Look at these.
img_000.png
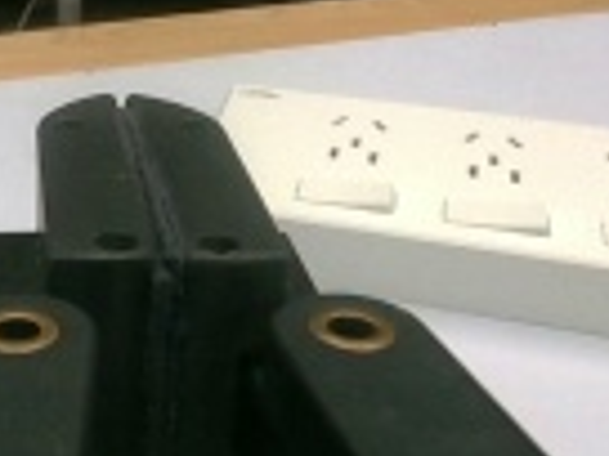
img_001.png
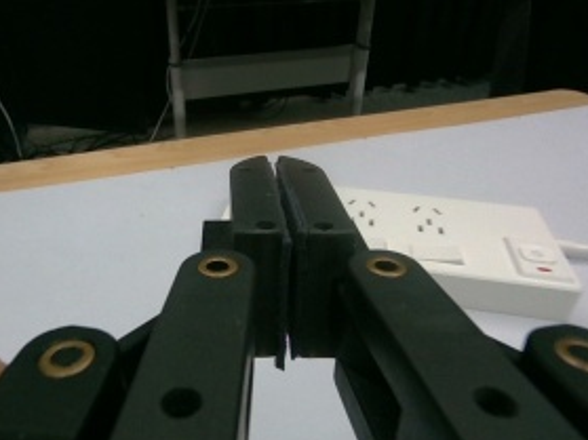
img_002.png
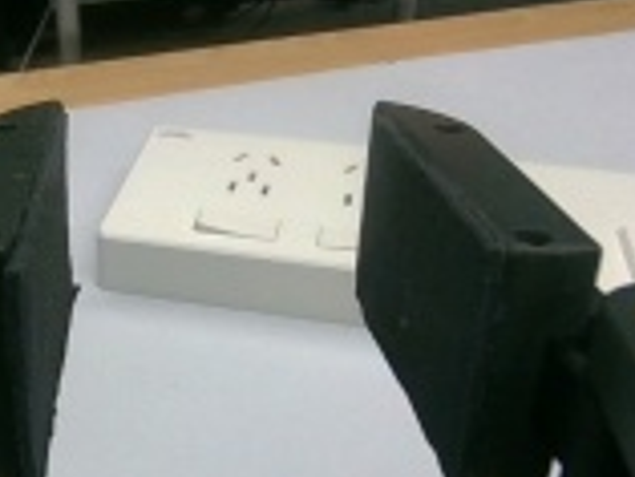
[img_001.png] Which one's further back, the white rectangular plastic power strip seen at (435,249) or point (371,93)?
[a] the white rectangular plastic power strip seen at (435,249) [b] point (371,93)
b
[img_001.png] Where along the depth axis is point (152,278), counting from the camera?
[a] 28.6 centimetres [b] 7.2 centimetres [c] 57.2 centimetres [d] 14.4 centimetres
a
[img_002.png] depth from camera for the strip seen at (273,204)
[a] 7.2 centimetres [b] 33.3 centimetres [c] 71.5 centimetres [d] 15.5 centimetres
b
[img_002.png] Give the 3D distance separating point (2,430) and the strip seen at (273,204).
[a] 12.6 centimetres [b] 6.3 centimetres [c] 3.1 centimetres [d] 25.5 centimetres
d
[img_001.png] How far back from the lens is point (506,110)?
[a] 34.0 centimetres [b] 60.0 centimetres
b
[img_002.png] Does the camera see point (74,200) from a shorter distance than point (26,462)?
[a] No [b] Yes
a
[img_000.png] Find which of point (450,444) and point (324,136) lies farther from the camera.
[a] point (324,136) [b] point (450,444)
a
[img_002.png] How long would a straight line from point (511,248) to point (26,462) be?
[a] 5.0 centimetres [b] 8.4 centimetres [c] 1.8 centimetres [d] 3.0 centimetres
a
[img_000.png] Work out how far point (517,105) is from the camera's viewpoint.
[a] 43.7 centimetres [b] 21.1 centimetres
a
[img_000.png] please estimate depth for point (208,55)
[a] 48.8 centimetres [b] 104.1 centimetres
a
